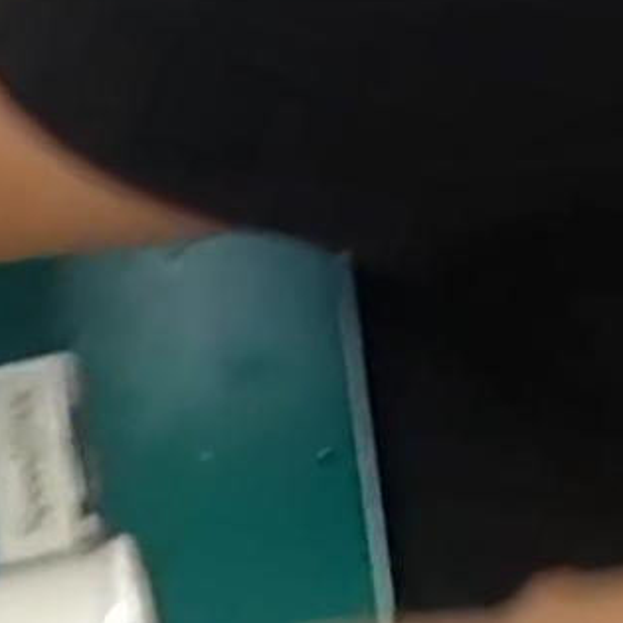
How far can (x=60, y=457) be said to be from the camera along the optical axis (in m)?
0.46

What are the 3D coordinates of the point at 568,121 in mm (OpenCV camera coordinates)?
(87, -64, 451)

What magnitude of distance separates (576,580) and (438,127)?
164 millimetres

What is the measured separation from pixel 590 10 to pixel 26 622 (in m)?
0.26

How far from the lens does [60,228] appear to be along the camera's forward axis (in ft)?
1.35

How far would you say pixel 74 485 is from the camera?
45.0 cm

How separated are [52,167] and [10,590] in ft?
0.44

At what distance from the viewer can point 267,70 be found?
43.1 centimetres

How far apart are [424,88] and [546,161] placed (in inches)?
2.28

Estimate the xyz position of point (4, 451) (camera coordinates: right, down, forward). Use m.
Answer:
(-0.110, 0.050, 0.464)

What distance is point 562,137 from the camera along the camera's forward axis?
0.46 metres

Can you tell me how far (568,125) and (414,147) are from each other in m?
0.05

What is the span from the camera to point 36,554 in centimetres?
42.1

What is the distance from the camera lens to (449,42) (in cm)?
41.7

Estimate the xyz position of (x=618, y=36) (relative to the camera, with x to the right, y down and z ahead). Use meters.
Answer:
(0.094, -0.085, 0.414)

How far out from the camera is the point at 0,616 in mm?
400

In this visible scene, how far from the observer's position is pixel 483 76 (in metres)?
0.43
